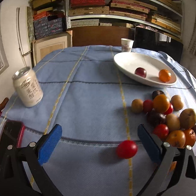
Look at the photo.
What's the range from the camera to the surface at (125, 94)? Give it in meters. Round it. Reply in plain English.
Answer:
The camera sees the surface at (125, 94) at a depth of 0.23 meters.
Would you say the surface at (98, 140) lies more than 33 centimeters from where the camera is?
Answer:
Nope
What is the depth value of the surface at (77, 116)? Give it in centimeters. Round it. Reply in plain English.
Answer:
Looking through the camera, the surface at (77, 116) is about 18 centimeters away.
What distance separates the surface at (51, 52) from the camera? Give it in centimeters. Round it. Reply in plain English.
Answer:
The depth of the surface at (51, 52) is 50 centimeters.
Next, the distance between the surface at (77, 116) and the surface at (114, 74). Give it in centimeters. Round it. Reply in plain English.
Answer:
Going straight from the surface at (77, 116) to the surface at (114, 74) covers 19 centimeters.
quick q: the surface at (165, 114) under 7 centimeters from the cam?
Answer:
Nope
